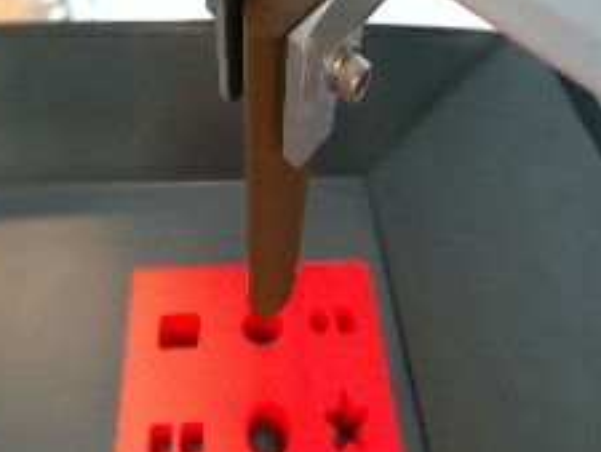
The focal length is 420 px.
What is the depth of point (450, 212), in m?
0.424
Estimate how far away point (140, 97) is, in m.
0.445
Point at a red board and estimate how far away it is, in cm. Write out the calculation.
Location: (212, 391)
Edges: (121, 395), (391, 395)
Span in pixels = 391 - 121 = 270 px
True span ≈ 22.4 cm
Distance = focal length · true span / span in pixels = 420 · 22.4 / 270 = 34.8 cm
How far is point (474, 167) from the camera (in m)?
0.419
